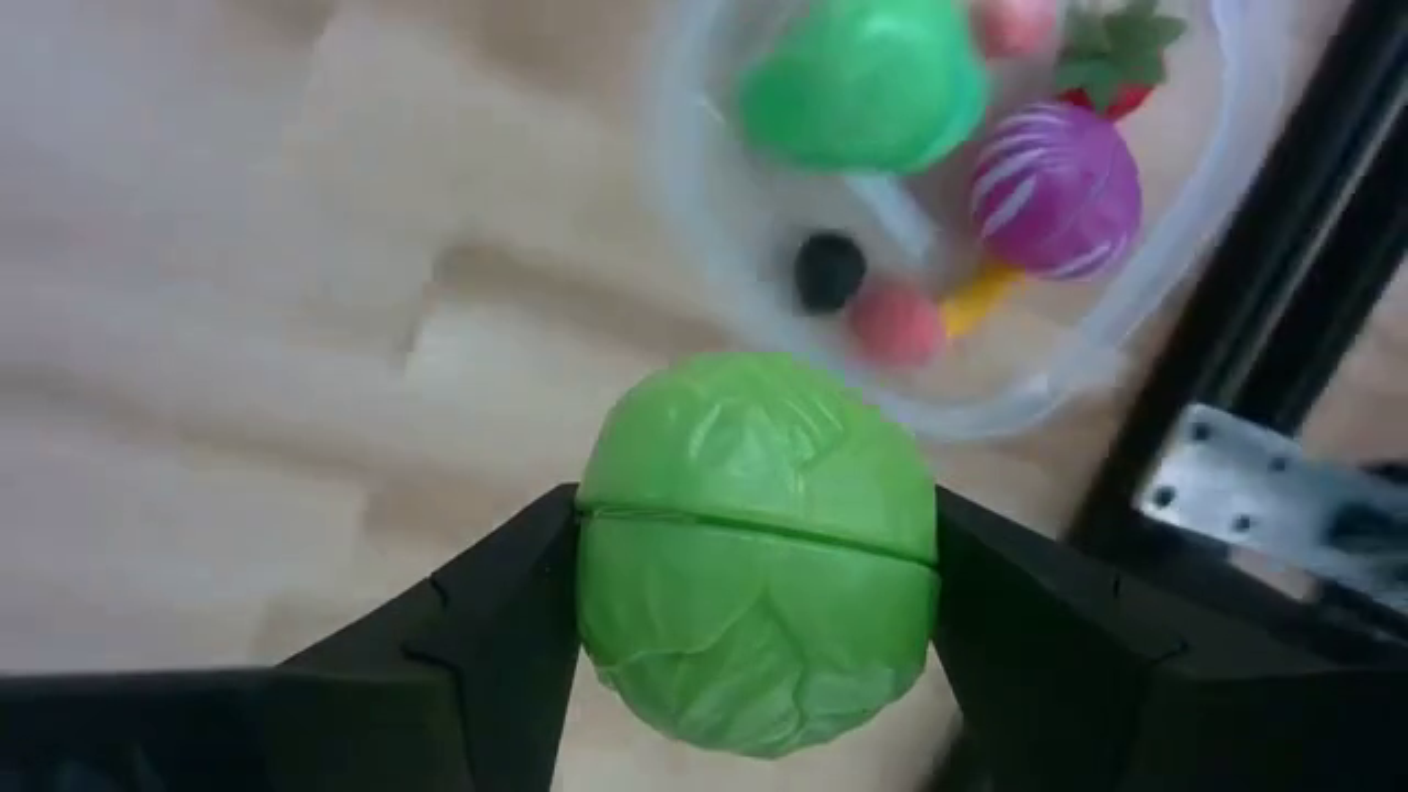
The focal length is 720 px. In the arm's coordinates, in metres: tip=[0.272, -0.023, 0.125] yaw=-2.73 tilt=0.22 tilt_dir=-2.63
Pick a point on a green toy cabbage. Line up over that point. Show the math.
Green toy cabbage: pixel (755, 548)
Where the gripper would land: (772, 520)
Error right in the picture ≈ -0.010 m
Error up in the picture ≈ 0.011 m (measured in the arm's xy plane; from this camera angle, the point appears below the landing spot)
Picture right, in the arm's axes = (cos(yaw), sin(yaw)) = (cos(-2.73), sin(-2.73)) = (-0.916, -0.400)
Picture up, in the arm's axes = (-sin(yaw), cos(yaw)) = (0.400, -0.916)
Move = error right × picture right + error up × picture up = -0.010 × (-0.916, -0.400) + 0.011 × (0.400, -0.916) = (0.014, -0.006) m
New position = tip + move = (0.272, -0.023) + (0.014, -0.006) = (0.286, -0.029) m
Distance to move = √(0.014² + (-0.006)²) = 0.015 m
Lined up before moving (within 0.02 m)? 0.015 < 0.02, so yes
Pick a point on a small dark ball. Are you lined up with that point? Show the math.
Small dark ball: pixel (830, 269)
Where the gripper would land: (772, 520)
Error right in the picture ≈ 0.063 m
Error up in the picture ≈ 0.016 m
Picture right, in the arm's axes = (cos(yaw), sin(yaw)) = (cos(-2.73), sin(-2.73)) = (-0.916, -0.400)
Picture up, in the arm's axes = (-sin(yaw), cos(yaw)) = (0.400, -0.916)
Move = error right × picture right + error up × picture up = 0.063 × (-0.916, -0.400) + 0.016 × (0.400, -0.916) = (-0.051, -0.040) m
New position = tip + move = (0.272, -0.023) + (-0.051, -0.040) = (0.221, -0.063) m
Distance to move = √((-0.051)² + (-0.040)²) = 0.065 m
Lined up (within 0.02 m)? 0.065 ≥ 0.02, so no
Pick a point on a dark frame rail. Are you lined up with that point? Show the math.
Dark frame rail: pixel (1255, 287)
Where the gripper would land: (772, 520)
Error right in the picture ≈ 0.245 m
Error up in the picture ≈ 0.004 m
Picture right, in the arm's axes = (cos(yaw), sin(yaw)) = (cos(-2.73), sin(-2.73)) = (-0.916, -0.400)
Picture up, in the arm's axes = (-sin(yaw), cos(yaw)) = (0.400, -0.916)
Move = error right × picture right + error up × picture up = 0.245 × (-0.916, -0.400) + 0.004 × (0.400, -0.916) = (-0.223, -0.102) m
New position = tip + move = (0.272, -0.023) + (-0.223, -0.102) = (0.049, -0.125) m
Distance to move = √((-0.223)² + (-0.102)²) = 0.245 m
Lined up (within 0.02 m)? 0.245 ≥ 0.02, so no
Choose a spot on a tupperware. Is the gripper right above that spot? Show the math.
Tupperware: pixel (1002, 397)
Where the gripper would land: (772, 520)
Error right in the picture ≈ 0.145 m
Error up in the picture ≈ -0.039 m (measured in the arm's xy plane; from this camera angle, the point appears above the landing spot)
Picture right, in the arm's axes = (cos(yaw), sin(yaw)) = (cos(-2.73), sin(-2.73)) = (-0.916, -0.400)
Picture up, in the arm's axes = (-sin(yaw), cos(yaw)) = (0.400, -0.916)
Move = error right × picture right + error up × picture up = 0.145 × (-0.916, -0.400) + (-0.039) × (0.400, -0.916) = (-0.148, -0.022) m
New position = tip + move = (0.272, -0.023) + (-0.148, -0.022) = (0.124, -0.045) m
Distance to move = √((-0.148)² + (-0.022)²) = 0.150 m
Lined up (within 0.02 m)? 0.150 ≥ 0.02, so no
